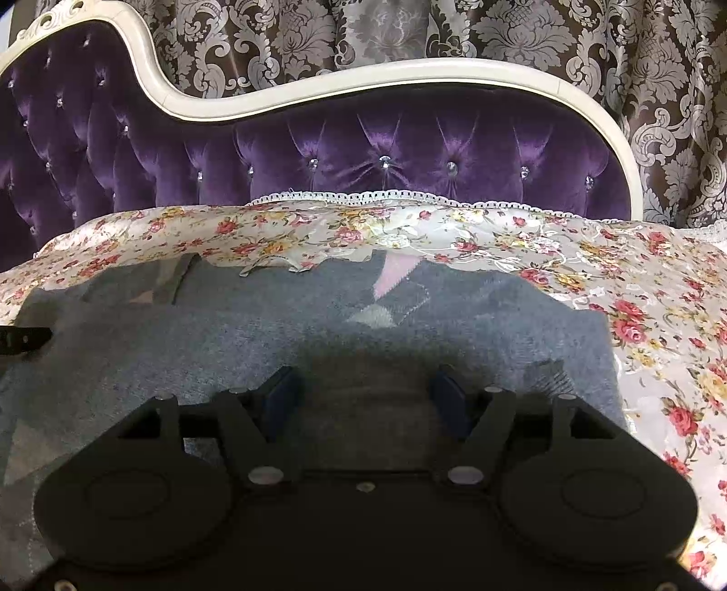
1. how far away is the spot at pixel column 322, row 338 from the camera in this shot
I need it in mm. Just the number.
172
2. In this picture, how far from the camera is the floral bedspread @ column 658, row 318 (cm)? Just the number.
18.1
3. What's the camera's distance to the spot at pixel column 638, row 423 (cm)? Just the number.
11.7
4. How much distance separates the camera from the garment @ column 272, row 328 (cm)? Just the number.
18.2
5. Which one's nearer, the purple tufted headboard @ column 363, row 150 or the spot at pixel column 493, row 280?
spot at pixel column 493, row 280
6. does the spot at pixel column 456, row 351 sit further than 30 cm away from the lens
No.
